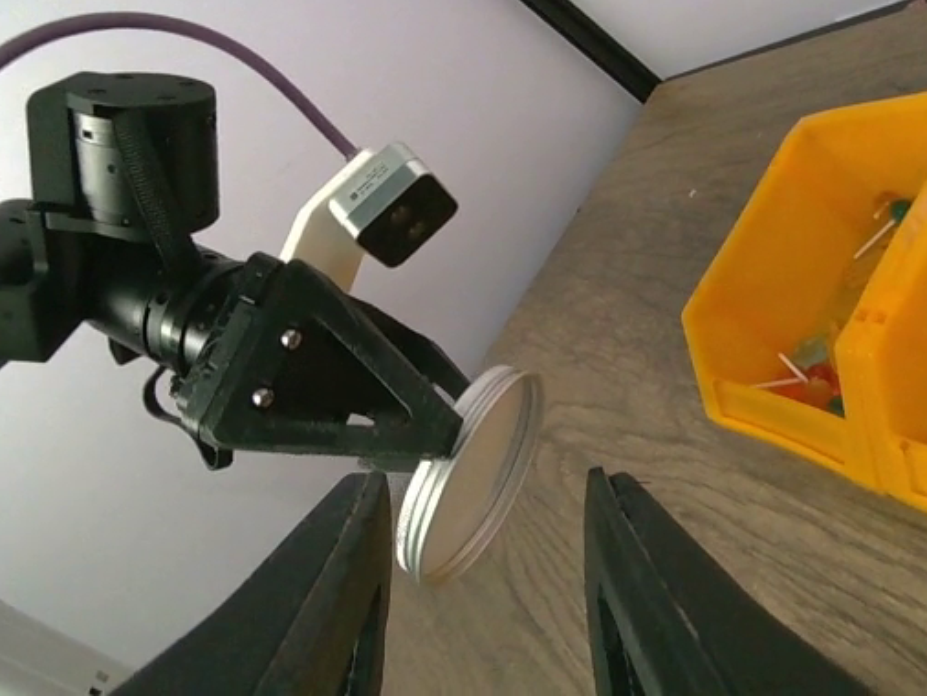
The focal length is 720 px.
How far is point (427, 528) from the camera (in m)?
0.226
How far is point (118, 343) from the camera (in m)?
0.332
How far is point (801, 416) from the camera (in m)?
0.336
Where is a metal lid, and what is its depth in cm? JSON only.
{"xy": [460, 499], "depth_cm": 23.4}
